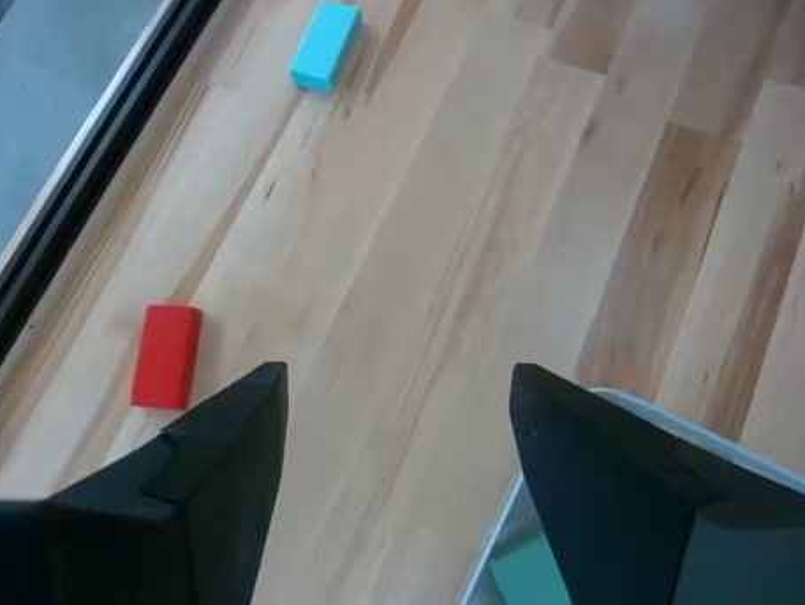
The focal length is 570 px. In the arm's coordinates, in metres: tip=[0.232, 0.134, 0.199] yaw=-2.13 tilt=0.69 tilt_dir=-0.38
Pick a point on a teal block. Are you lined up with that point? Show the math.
Teal block: at (332, 30)
Going straight down, the gripper lands at: (436, 452)
Error right in the picture ≈ -0.056 m
Error up in the picture ≈ 0.273 m
Picture right, in the arm's axes = (cos(yaw), sin(yaw)) = (cos(-2.13), sin(-2.13)) = (-0.531, -0.848)
Picture up, in the arm's axes = (-sin(yaw), cos(yaw)) = (0.848, -0.531)
Move = error right × picture right + error up × picture up = -0.056 × (-0.531, -0.848) + 0.273 × (0.848, -0.531) = (0.261, -0.097) m
Target = tip + move = (0.232, 0.134) + (0.261, -0.097) = (0.493, 0.037) m
Length of the move = √(0.261² + (-0.097)²) = 0.278 m
Lined up (within 0.02 m)? 0.278 ≥ 0.02, so no
